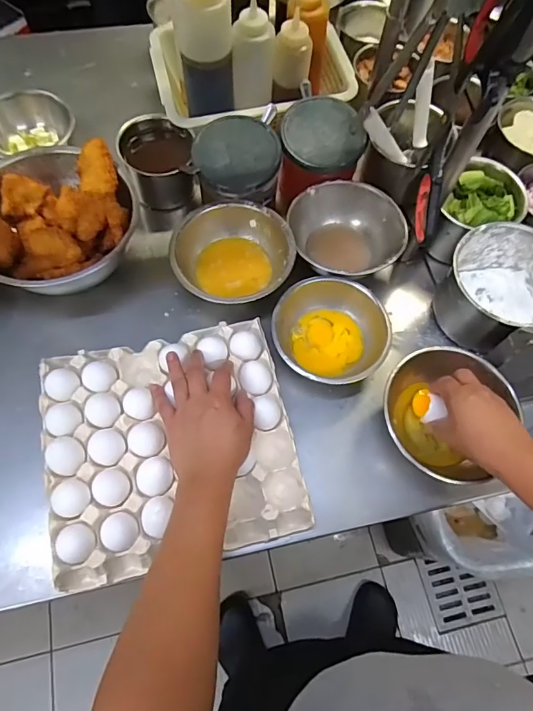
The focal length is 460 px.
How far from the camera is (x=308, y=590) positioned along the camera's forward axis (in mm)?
1313

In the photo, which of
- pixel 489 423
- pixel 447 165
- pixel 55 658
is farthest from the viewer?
pixel 55 658

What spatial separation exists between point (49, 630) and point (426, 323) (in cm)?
127.4

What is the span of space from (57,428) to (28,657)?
1.056 m

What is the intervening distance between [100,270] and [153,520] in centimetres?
33.4

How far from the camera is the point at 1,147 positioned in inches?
30.29

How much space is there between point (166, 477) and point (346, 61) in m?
0.723

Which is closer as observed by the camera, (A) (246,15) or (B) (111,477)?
(B) (111,477)

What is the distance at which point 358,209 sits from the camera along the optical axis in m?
0.716

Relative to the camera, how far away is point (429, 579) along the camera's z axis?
1.350 metres

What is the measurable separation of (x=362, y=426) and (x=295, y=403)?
3.89 inches

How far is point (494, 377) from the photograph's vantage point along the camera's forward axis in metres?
0.593

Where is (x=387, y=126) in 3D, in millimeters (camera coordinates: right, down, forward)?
(181, -343, 692)

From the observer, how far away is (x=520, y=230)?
62.7cm

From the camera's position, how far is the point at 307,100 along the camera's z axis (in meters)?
0.718

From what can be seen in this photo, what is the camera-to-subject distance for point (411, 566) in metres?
1.352

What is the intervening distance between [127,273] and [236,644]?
3.308ft

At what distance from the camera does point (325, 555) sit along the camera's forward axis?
1337mm

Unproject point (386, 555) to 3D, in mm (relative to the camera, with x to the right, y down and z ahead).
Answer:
(352, 586, 1354)

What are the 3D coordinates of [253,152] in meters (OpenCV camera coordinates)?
(-0.019, -0.296, 0.675)

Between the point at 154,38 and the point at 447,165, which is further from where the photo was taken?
the point at 154,38

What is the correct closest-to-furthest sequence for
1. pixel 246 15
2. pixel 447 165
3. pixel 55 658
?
pixel 447 165 → pixel 246 15 → pixel 55 658

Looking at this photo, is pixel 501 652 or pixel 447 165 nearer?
pixel 447 165
